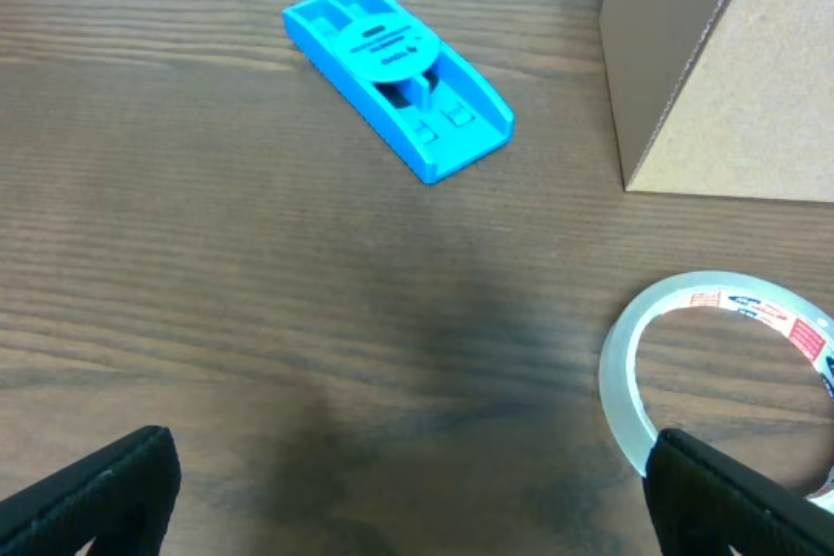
Suppose the tape roll at (708, 289) stays put and the gripper edges right from the camera's view. Does the gap between them shrink?
(A) yes
(B) no
=> A
Tapping the box at (754, 79) on its right edge sends it which way, away from the centre or toward the centre of the image?
(A) toward the centre
(B) away from the centre
=> A
